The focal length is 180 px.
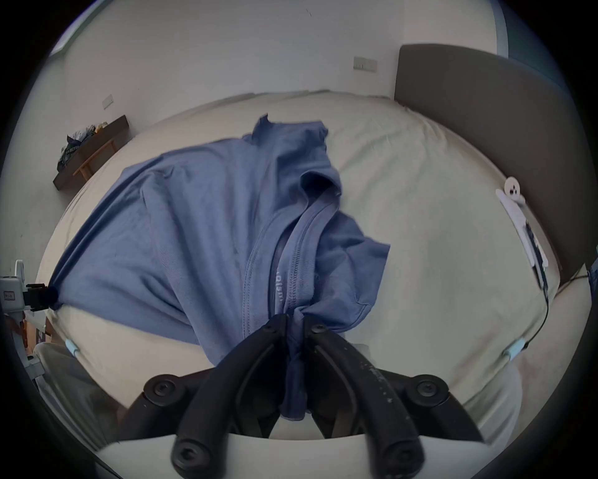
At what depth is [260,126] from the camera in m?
0.311

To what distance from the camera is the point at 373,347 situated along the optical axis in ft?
0.411

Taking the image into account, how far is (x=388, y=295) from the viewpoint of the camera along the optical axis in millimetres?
146

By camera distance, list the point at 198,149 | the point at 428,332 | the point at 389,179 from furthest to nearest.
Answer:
the point at 198,149
the point at 389,179
the point at 428,332

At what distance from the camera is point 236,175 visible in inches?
8.93

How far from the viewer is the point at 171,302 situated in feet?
0.444

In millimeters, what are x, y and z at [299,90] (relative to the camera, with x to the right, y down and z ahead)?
(0, -1042, 950)

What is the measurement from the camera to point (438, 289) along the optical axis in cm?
14.0

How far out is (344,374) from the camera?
5.3 cm

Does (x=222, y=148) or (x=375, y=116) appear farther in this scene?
(x=375, y=116)

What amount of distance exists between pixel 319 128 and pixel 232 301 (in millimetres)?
370

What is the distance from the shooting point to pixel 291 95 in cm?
80.1

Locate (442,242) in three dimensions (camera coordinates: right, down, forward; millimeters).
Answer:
(175, 3, 169)

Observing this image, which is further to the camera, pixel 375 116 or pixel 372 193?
pixel 375 116

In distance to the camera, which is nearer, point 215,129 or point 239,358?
point 239,358

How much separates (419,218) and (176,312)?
29.3cm

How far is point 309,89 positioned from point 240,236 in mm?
1324

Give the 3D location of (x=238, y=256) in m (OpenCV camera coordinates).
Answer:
(-0.059, 0.016, 0.163)

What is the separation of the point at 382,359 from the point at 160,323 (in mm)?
207

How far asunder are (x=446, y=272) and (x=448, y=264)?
12 millimetres

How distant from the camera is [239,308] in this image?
13.6 cm

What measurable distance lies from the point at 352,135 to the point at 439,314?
382 millimetres

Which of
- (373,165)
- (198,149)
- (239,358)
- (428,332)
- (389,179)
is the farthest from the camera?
(198,149)
